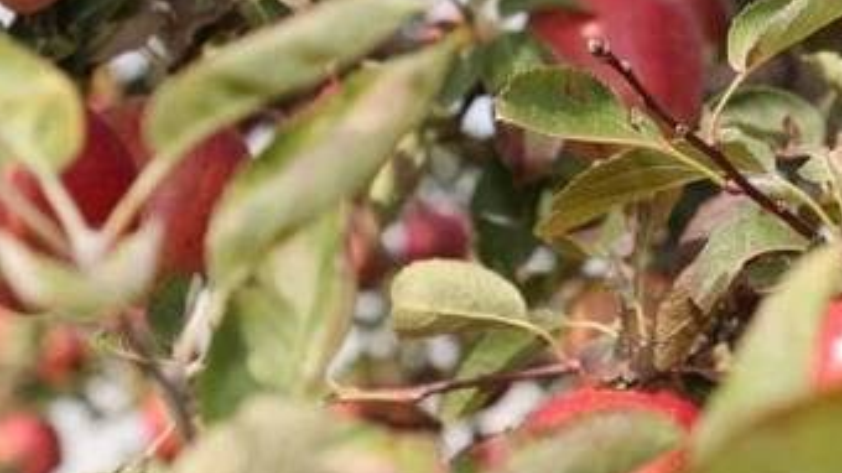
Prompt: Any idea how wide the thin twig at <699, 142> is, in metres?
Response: Approximately 0.004 m.

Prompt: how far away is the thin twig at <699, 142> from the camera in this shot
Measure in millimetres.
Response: Approximately 1125 mm.

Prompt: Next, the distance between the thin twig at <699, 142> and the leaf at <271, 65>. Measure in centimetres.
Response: Approximately 36.3 cm.

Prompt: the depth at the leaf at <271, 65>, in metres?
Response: Approximately 0.773 m.

